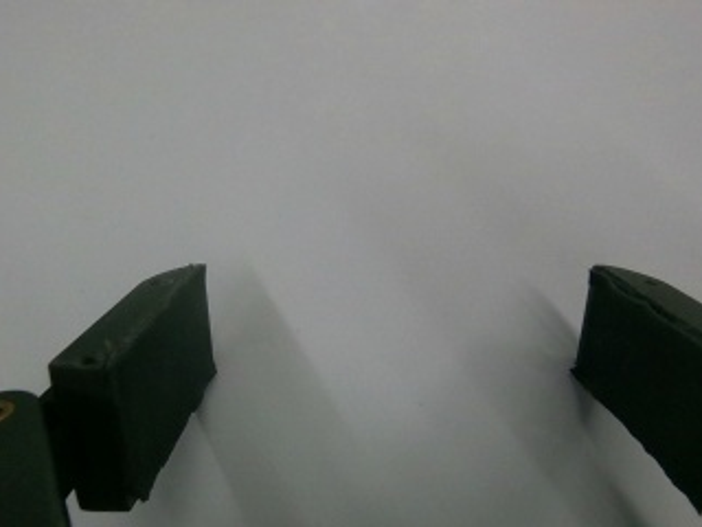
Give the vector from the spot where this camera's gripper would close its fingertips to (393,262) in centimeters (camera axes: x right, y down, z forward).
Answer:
(0.2, -0.7, 2.1)

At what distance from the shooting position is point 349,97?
15.8 cm

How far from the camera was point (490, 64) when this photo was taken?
0.162 meters

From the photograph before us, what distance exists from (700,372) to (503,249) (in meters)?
0.072

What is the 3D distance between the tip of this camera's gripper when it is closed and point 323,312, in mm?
25

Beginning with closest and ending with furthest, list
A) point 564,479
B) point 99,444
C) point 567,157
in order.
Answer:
point 99,444 → point 564,479 → point 567,157

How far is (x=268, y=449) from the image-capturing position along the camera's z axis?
117 millimetres

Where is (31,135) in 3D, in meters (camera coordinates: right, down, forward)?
(-0.105, -0.042, 0.157)

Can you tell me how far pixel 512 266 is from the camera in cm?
13.1

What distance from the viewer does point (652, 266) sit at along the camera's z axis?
12.9 centimetres

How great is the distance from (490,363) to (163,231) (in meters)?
0.099

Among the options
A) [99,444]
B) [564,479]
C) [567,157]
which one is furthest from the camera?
[567,157]

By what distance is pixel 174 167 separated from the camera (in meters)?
0.149

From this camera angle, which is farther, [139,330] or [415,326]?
[415,326]

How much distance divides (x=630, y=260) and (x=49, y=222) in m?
0.169

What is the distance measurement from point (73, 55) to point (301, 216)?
11.0cm

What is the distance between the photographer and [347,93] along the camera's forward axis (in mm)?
159

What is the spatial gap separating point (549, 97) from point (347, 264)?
0.088 m

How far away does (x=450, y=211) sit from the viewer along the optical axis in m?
0.139

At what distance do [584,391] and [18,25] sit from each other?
23.0 cm

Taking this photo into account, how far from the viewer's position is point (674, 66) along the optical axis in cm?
15.7

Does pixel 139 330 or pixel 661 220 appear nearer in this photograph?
pixel 139 330

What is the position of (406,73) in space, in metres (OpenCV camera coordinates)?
(0.019, -0.065, 0.161)

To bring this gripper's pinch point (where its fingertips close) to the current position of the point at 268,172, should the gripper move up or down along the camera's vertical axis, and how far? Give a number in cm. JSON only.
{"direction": "up", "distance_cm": 3.4}

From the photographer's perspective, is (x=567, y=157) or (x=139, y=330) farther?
(x=567, y=157)

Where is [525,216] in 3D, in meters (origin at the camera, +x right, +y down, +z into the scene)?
(0.050, -0.014, 0.137)

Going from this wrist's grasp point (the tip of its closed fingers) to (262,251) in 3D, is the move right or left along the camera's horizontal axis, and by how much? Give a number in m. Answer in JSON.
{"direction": "left", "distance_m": 0.036}
